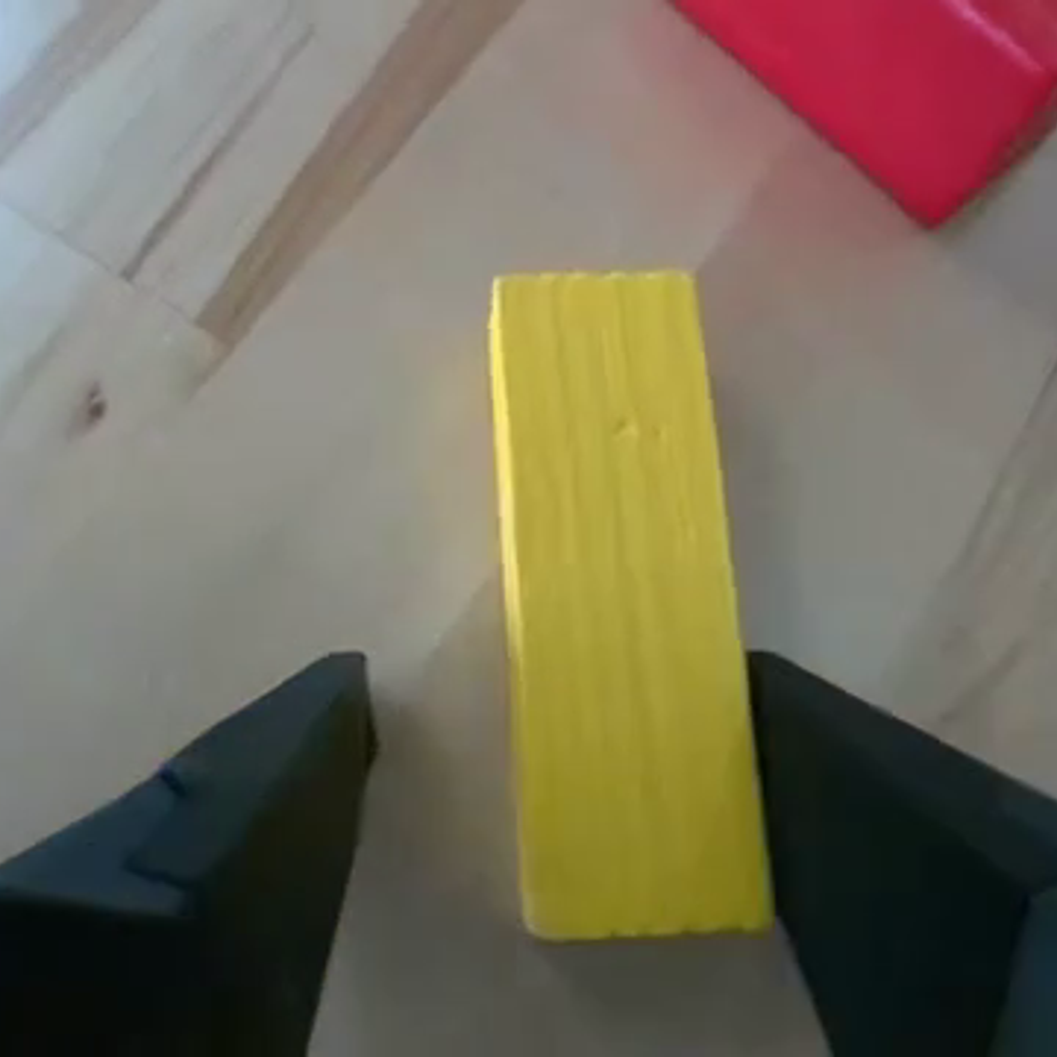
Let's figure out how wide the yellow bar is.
Looks like 2.2cm.
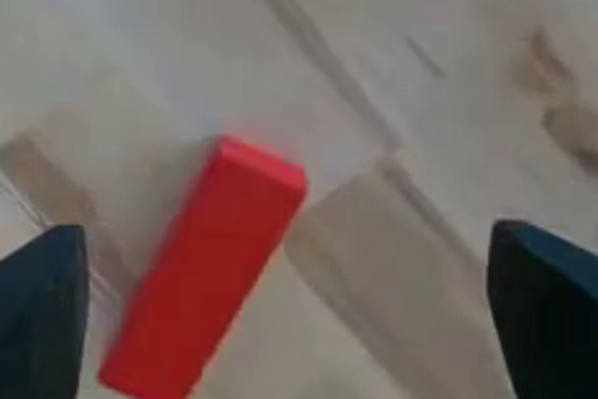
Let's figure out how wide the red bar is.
Looks like 2.7cm.
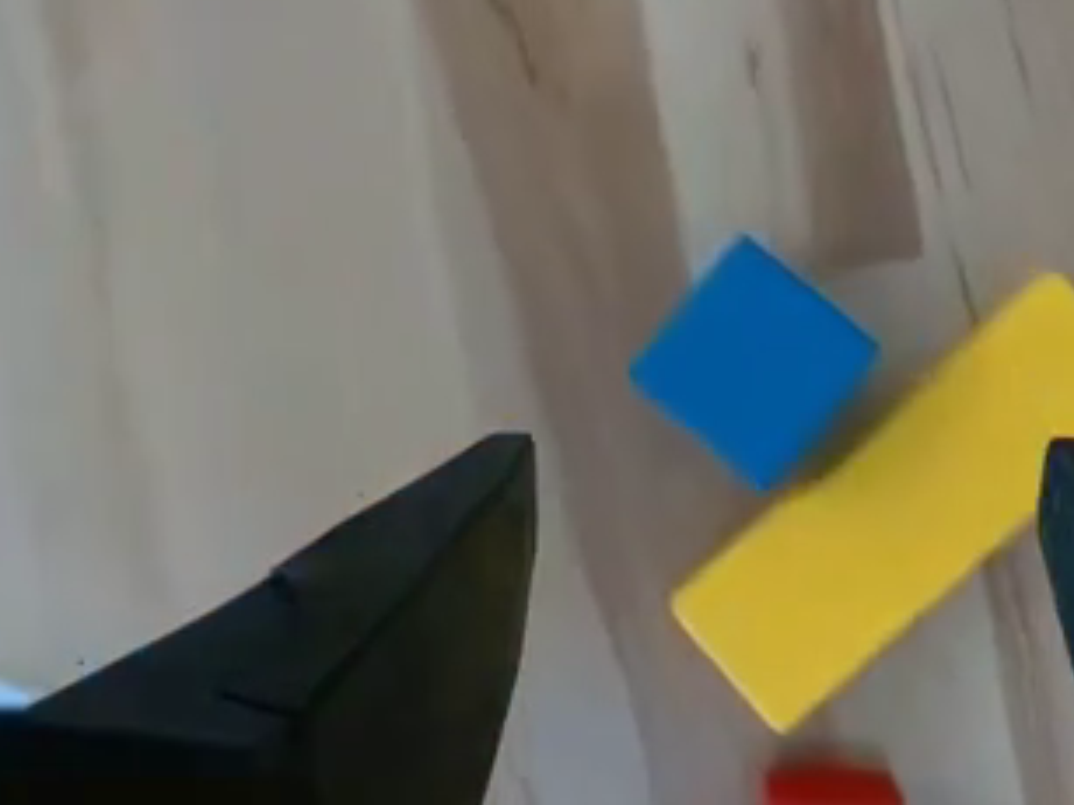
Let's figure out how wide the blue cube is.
Looks like 3.3cm.
